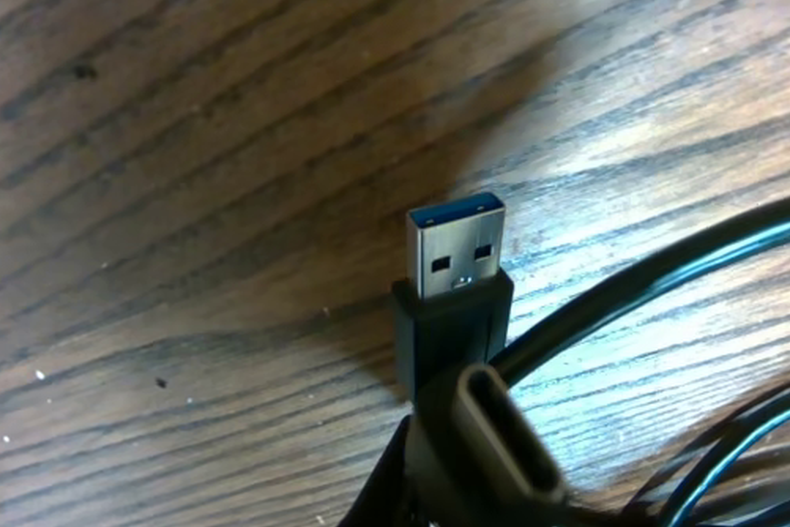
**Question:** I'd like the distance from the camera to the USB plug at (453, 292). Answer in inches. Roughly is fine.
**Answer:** around 3 inches

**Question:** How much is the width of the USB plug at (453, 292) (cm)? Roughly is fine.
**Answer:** around 2 centimeters

